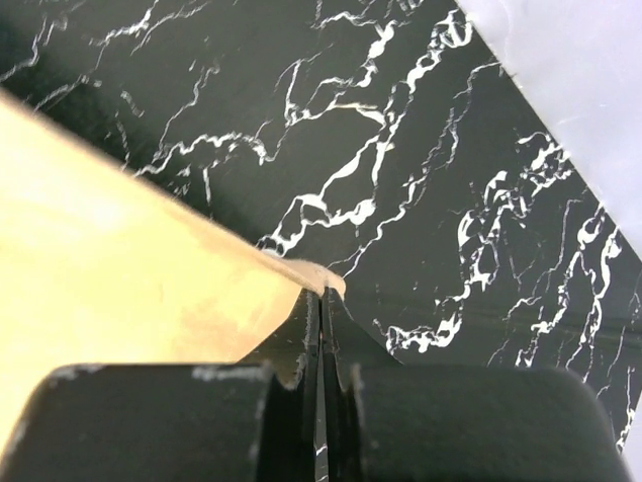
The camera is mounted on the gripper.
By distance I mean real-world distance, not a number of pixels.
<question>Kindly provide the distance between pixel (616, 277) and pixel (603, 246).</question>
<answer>Around 1.4 in.</answer>
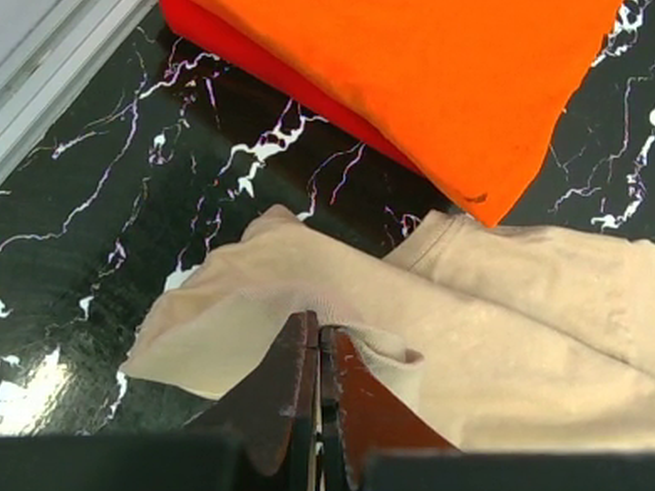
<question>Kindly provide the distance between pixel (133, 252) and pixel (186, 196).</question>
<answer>Around 1.8 in.</answer>
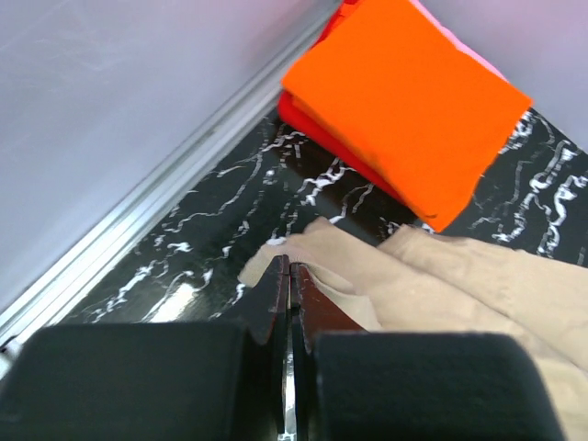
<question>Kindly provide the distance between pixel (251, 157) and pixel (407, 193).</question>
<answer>Around 7.3 in.</answer>
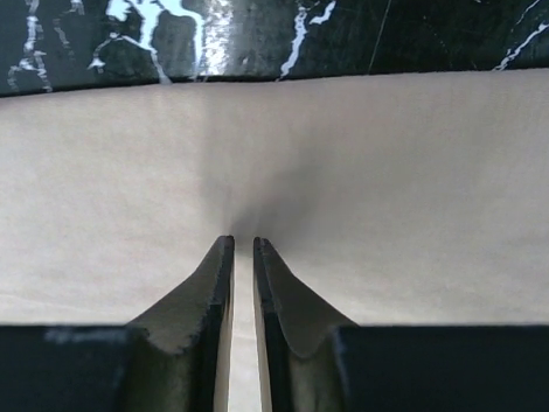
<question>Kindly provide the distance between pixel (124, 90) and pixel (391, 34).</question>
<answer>Around 3.2 in.</answer>
